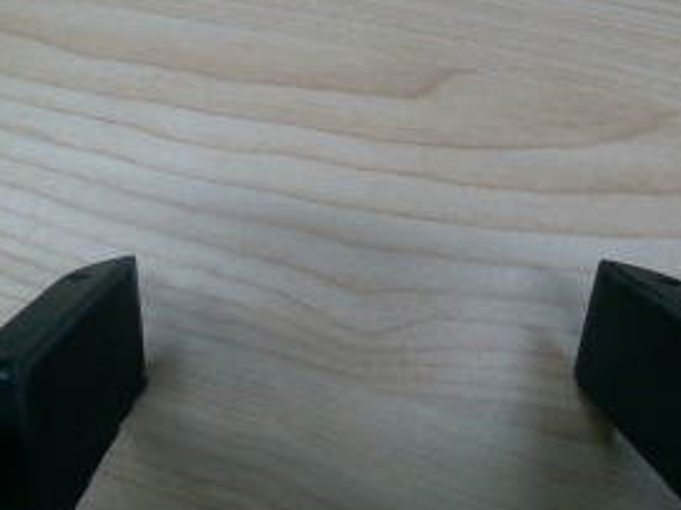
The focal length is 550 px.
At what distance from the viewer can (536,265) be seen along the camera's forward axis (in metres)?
0.115

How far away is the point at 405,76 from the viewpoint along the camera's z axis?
13.9cm

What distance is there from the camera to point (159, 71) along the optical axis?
0.447ft

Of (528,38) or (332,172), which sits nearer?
(332,172)

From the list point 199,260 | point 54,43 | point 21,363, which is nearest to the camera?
point 21,363

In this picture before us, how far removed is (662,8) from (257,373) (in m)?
0.146

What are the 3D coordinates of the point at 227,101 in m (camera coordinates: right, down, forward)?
(-0.028, -0.037, 0.132)

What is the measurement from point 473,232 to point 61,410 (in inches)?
3.36

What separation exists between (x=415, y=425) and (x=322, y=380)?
18 mm

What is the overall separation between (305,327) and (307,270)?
0.013 m

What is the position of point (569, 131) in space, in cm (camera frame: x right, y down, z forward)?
(5.4, -2.9, 13.2)

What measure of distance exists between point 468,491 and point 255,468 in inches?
1.44

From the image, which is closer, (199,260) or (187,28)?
(199,260)

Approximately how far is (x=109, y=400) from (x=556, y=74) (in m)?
0.127

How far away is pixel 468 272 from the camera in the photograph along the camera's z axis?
11.3 cm

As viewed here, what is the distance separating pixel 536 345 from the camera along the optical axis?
0.349 ft

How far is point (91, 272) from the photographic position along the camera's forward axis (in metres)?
0.082

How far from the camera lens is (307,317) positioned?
10.6 centimetres

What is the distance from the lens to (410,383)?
0.101m

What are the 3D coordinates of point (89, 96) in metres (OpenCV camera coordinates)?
(-0.062, -0.039, 0.131)

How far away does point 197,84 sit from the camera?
0.135 metres

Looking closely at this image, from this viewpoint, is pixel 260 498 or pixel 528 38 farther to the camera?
pixel 528 38

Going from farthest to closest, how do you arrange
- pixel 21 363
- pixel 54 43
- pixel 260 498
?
pixel 54 43 > pixel 260 498 > pixel 21 363
